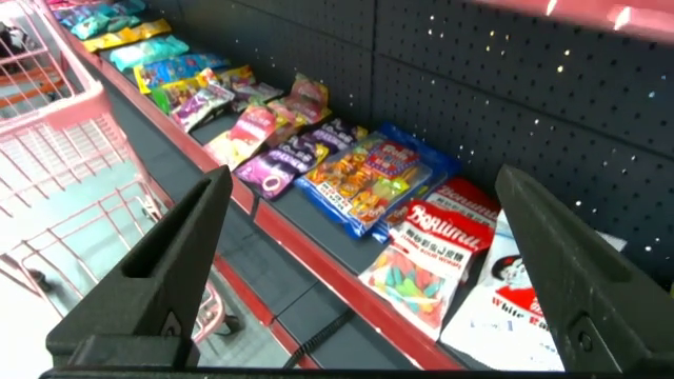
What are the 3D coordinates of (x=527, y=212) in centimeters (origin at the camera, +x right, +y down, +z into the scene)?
(5.8, 0.7, 10.7)

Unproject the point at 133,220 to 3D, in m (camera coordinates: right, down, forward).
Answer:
(-0.705, 0.110, 1.187)

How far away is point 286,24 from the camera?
2.510 ft

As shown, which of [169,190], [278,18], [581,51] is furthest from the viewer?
[169,190]

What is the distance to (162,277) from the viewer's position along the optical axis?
0.257 ft

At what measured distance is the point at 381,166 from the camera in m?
0.592

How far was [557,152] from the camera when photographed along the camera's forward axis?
1.596ft

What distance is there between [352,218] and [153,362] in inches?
18.11

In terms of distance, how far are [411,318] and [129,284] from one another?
40.9 centimetres

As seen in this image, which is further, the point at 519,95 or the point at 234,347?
the point at 234,347

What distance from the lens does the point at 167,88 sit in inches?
33.27

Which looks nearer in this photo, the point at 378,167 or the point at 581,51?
the point at 581,51

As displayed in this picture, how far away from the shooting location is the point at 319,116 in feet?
2.514

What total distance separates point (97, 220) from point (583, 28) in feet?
4.646

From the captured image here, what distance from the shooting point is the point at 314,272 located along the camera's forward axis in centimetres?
53.2

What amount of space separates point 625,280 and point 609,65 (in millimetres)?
434

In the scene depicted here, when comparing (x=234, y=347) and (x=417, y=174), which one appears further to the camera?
(x=234, y=347)

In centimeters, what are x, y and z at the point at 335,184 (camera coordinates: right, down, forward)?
(-0.4, -0.6, 56.7)

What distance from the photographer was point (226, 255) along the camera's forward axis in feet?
3.219

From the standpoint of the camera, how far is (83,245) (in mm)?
1134

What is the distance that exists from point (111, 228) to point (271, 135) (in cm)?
84.0

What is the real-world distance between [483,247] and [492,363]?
137 millimetres

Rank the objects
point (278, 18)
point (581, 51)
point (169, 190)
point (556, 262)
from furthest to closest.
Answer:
point (169, 190) → point (278, 18) → point (581, 51) → point (556, 262)
